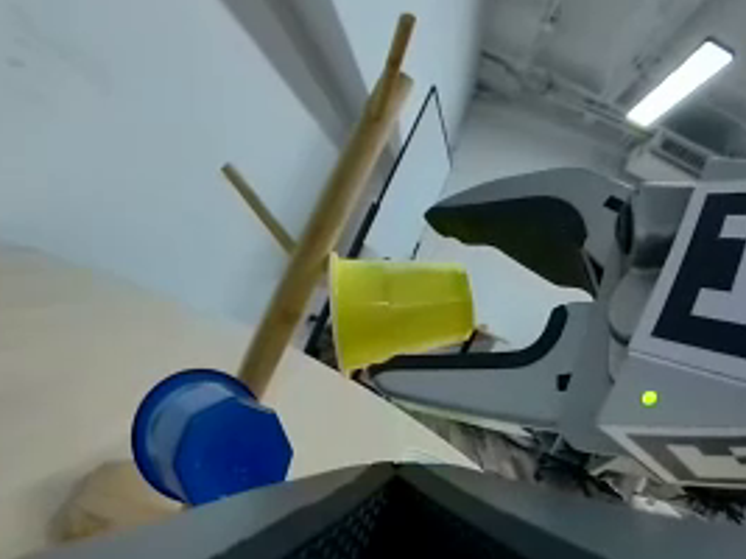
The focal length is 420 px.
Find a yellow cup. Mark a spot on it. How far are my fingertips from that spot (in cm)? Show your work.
Where the fingertips would meet: at (421, 439), depth ≈ 11.0 cm
Yellow cup: at (389, 308), depth ≈ 21.8 cm
Ahead = object depth - fingertip depth = 21.8 - 11.0 = 10.8 cm
Right of the fingertips ≈ -1.0 cm
Down from the fingertips ≈ -2.0 cm
Total distance = √(ahead² + right² + down²) = √(10.8² + (-1.0)² + (-2.0)²) = 11.0 cm
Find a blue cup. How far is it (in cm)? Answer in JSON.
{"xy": [210, 443], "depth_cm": 14.7}
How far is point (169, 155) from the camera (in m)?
0.889
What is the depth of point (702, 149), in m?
3.329
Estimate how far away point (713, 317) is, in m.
0.090
